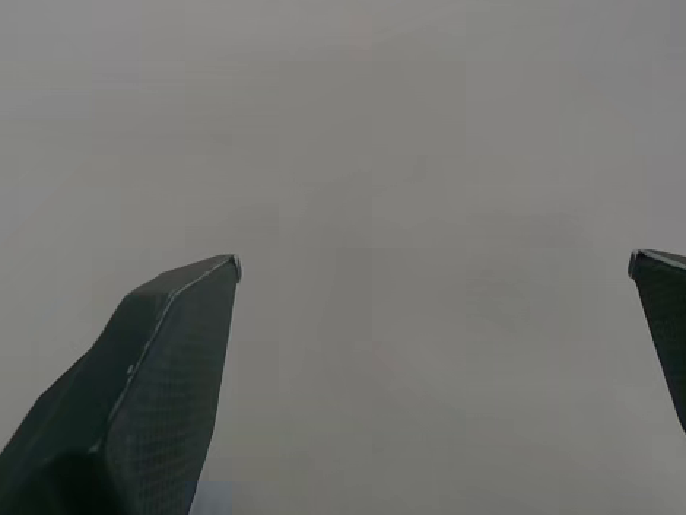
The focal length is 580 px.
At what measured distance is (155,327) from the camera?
0.07 m

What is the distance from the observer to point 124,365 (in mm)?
63

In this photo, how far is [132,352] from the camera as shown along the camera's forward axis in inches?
2.53

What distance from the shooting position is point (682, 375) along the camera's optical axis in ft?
0.27

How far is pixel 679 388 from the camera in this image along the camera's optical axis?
0.09 meters

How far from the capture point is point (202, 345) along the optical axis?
0.08 m

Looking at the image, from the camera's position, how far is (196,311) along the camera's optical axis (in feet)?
0.27

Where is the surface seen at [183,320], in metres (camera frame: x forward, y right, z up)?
(0.075, -0.020, -0.008)

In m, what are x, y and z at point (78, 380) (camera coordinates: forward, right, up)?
(0.062, -0.028, -0.013)

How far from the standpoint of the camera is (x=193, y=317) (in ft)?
0.26

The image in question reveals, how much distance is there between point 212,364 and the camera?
0.09 meters
